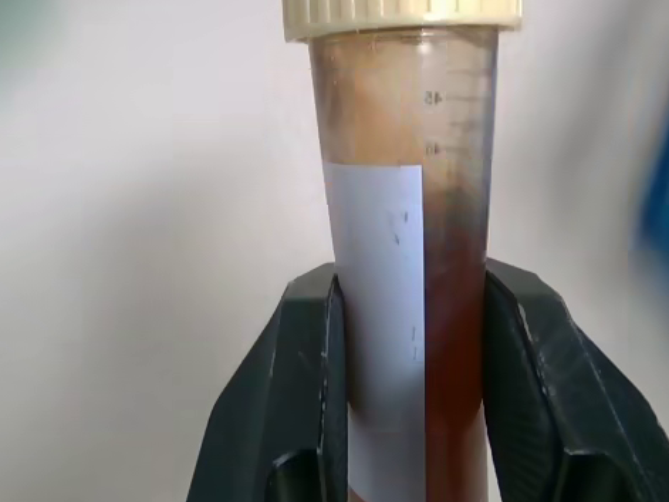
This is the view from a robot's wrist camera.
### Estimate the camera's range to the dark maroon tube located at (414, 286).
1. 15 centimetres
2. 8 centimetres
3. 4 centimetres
2

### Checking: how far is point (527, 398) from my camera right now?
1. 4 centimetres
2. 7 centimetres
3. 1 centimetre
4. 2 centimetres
2

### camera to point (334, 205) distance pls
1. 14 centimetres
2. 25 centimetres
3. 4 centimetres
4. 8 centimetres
4

